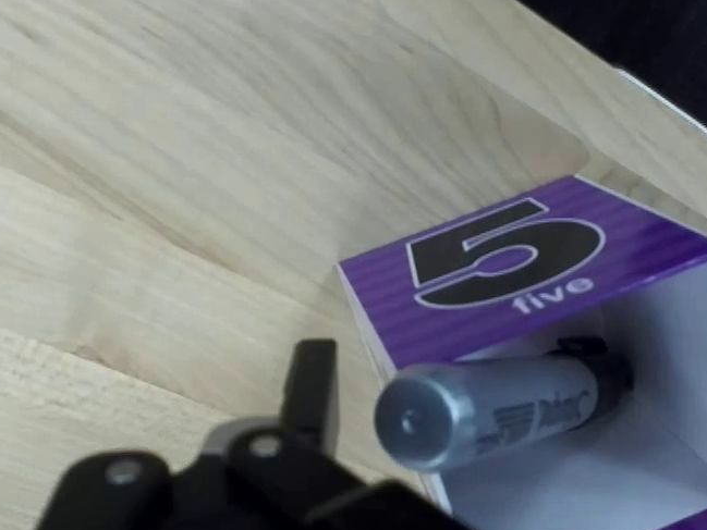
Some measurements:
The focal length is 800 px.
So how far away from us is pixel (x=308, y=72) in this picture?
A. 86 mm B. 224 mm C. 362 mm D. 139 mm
B
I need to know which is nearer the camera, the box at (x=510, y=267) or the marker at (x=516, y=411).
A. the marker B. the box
A
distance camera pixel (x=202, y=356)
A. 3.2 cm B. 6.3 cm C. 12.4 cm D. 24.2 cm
D
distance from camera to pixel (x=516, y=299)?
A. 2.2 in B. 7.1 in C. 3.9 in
B
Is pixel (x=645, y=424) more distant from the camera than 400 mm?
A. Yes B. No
B
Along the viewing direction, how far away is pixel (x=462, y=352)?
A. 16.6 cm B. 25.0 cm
A
